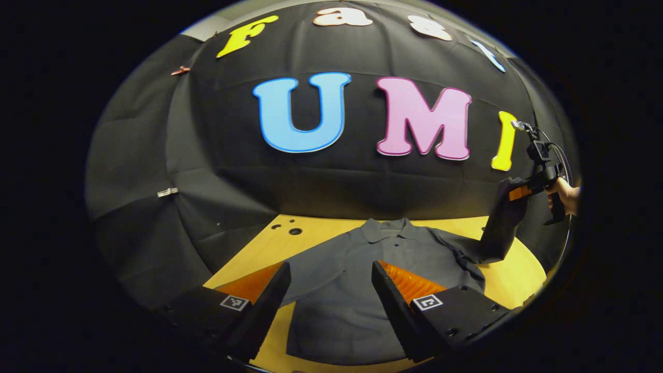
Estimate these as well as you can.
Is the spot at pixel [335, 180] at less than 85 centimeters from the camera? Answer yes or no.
yes
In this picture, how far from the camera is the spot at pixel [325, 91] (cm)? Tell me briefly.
About 43.8 centimeters.
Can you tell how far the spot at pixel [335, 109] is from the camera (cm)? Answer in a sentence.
Its depth is about 46.2 centimeters.
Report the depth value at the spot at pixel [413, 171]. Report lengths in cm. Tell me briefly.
Maybe 52.1 centimeters.
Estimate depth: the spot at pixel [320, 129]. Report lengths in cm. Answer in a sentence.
That's 49.6 centimeters.
